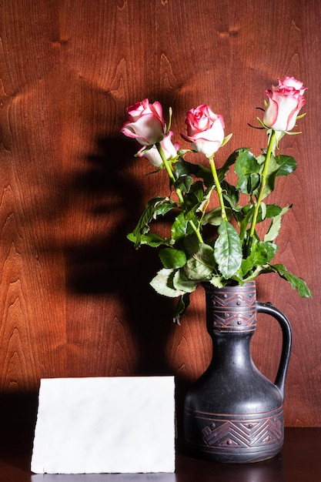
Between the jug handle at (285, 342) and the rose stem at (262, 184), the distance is 0.21 metres.
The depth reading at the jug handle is 1.18 metres.
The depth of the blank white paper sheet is 1.10 metres.
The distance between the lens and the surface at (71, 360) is 1.29 metres.
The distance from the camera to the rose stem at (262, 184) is 1.12 metres.
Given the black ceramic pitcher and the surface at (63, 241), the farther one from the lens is the surface at (63, 241).
